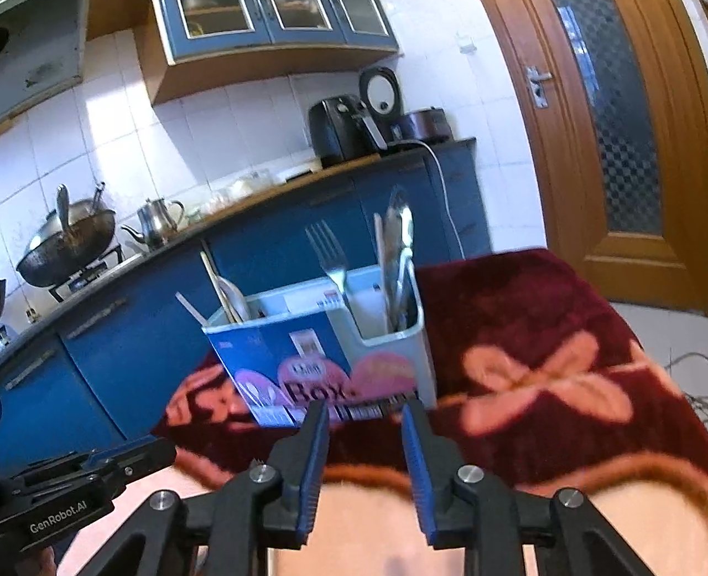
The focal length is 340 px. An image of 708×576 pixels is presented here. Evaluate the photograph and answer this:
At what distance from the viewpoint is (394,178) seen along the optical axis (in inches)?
42.39

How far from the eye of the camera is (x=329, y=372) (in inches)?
10.24

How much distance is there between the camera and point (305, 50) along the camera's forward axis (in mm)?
1072

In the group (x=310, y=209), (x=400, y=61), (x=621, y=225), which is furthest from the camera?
(x=400, y=61)

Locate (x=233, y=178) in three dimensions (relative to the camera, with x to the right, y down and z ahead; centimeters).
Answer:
(-46.7, -43.4, 122.1)

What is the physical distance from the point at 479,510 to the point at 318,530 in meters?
0.179

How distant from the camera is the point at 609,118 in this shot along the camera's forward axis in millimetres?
897

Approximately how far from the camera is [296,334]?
250mm

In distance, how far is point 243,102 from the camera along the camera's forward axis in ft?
3.950

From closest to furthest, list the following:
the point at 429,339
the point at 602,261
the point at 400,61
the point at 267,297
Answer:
the point at 267,297 → the point at 429,339 → the point at 602,261 → the point at 400,61

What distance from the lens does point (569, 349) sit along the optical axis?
27.7 centimetres

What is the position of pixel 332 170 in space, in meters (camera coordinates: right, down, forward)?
(-0.060, -0.319, 0.886)

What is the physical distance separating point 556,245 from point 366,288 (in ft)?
4.416

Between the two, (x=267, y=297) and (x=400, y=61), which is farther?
(x=400, y=61)

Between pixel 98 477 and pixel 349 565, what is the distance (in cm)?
15.1

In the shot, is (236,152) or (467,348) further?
(236,152)

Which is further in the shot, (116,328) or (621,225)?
(621,225)

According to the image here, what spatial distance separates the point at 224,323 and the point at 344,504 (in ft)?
0.676

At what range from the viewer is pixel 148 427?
0.599 metres

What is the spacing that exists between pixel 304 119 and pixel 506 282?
4.291 ft

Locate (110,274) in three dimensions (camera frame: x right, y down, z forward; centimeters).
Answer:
(-48.3, -4.0, 54.8)

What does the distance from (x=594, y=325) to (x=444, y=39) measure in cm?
150.6

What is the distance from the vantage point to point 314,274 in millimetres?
891
